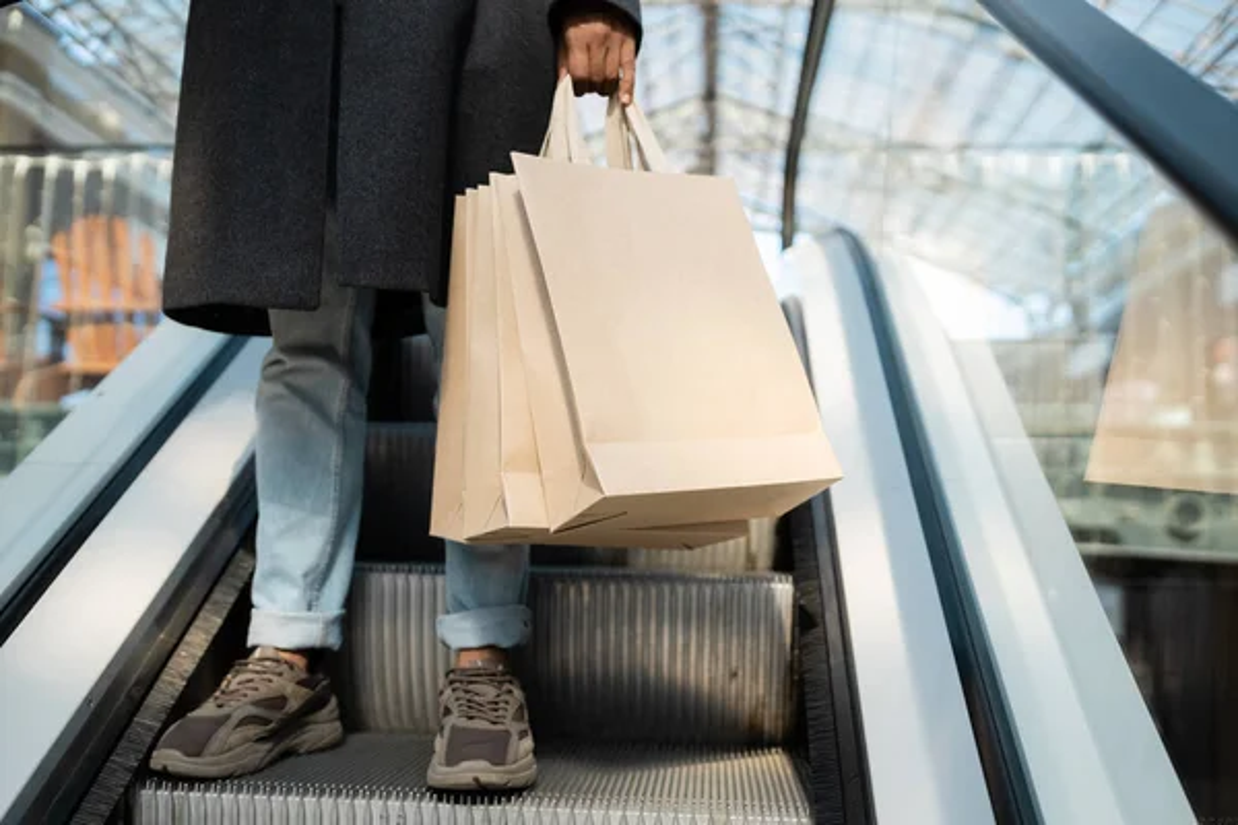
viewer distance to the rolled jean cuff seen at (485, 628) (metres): 2.00
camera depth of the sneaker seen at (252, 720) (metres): 1.92
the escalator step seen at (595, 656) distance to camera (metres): 2.18
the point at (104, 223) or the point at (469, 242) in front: point at (469, 242)
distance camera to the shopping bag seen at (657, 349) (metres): 1.73
